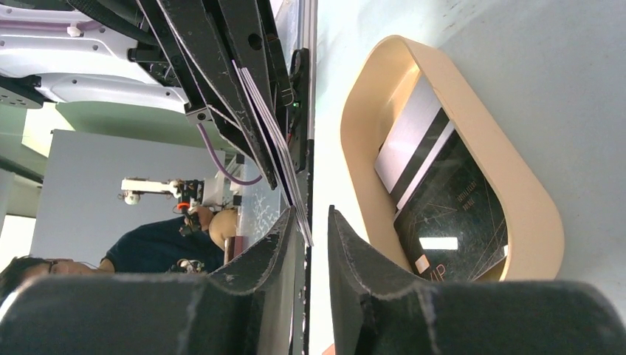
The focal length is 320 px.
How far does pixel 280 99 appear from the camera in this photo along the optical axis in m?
0.227

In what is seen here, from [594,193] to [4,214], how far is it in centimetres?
461.1

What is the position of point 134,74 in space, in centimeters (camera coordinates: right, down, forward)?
(-18.9, -10.8, 32.9)

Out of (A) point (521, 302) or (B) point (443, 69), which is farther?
(B) point (443, 69)

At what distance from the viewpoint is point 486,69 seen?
0.196 meters

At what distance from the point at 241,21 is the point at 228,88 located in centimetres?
3.6

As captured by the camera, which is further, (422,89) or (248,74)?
(422,89)

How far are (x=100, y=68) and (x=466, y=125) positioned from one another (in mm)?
359

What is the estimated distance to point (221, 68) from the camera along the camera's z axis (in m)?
0.171

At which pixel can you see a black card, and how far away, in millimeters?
(458, 222), 179 millimeters

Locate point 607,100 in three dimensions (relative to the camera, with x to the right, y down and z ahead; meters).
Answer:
(0.127, -0.033, 0.137)

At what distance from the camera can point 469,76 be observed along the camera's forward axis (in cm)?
20.8

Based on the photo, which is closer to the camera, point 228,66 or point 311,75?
point 228,66

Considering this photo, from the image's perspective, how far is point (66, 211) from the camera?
5.903 feet

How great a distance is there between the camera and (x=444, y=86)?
0.594ft

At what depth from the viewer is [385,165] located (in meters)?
0.252

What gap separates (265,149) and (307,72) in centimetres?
34.5

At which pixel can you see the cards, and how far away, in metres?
(274, 126), 0.180 metres

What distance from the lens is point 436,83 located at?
17.9cm
